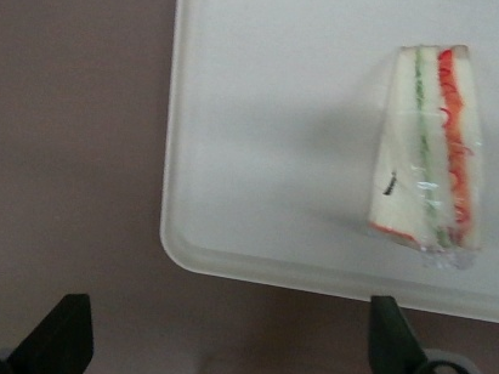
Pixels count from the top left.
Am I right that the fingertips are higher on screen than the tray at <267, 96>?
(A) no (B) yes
(A)
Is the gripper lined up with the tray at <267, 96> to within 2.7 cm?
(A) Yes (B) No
(B)
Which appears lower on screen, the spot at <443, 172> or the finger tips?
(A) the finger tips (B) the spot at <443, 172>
(A)
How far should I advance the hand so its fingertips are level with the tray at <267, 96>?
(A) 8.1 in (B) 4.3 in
(A)
